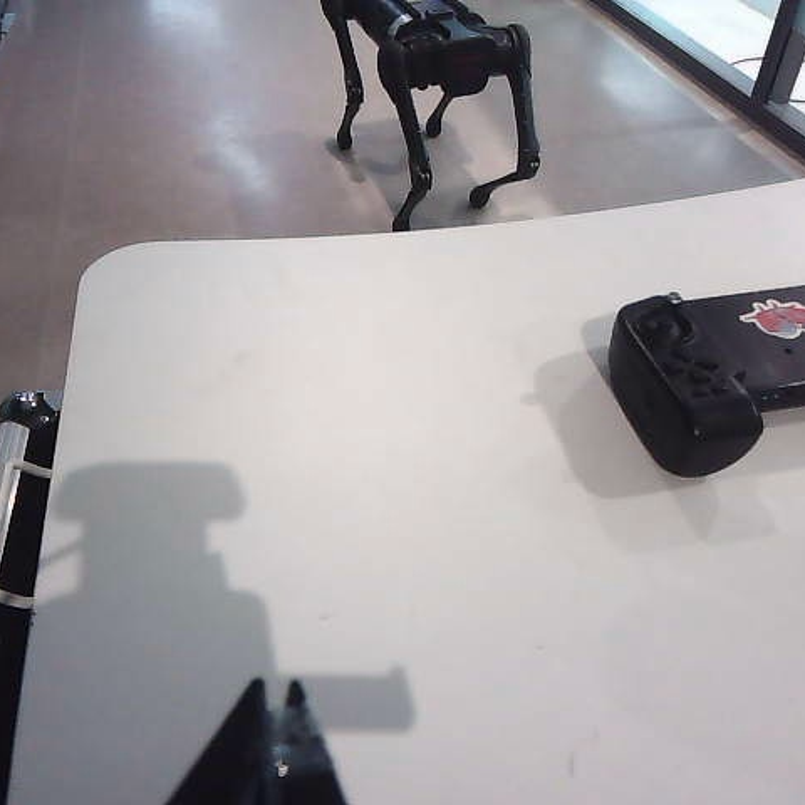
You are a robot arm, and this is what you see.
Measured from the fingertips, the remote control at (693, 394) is 12.9 inches away.
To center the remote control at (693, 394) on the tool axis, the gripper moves 6.8 inches right and 3.7 inches down.
